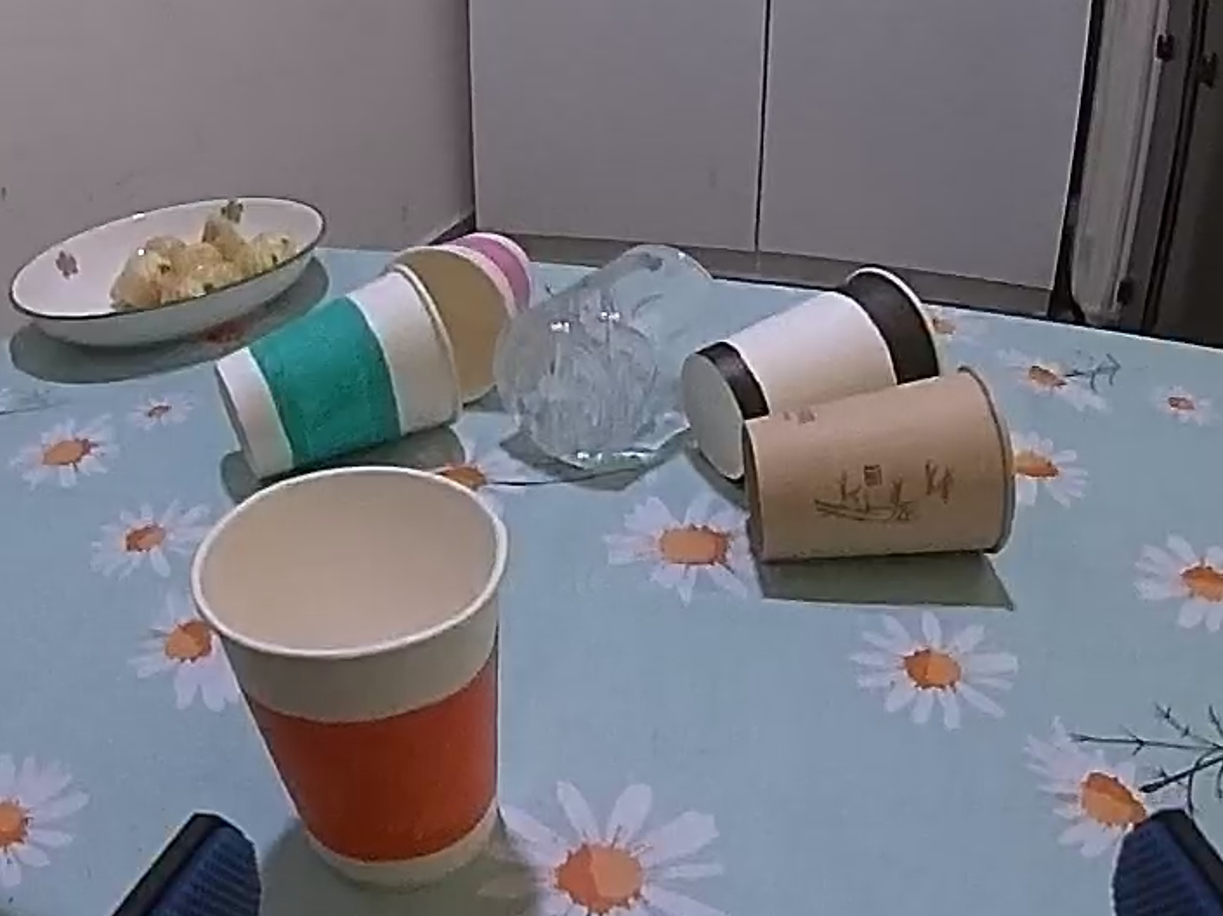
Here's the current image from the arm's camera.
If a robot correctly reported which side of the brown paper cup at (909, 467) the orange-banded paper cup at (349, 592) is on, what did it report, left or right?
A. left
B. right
A.
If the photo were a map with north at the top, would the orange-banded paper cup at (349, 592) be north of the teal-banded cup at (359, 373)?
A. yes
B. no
B.
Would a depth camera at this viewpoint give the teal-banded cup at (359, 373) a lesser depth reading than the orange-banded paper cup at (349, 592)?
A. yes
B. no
B.
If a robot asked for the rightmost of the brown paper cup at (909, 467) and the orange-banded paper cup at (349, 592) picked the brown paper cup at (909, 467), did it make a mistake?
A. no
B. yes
A.
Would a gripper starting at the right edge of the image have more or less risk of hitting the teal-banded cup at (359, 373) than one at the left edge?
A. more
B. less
B.
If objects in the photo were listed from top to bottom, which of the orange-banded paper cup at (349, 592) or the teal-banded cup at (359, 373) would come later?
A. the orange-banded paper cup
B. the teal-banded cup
A.
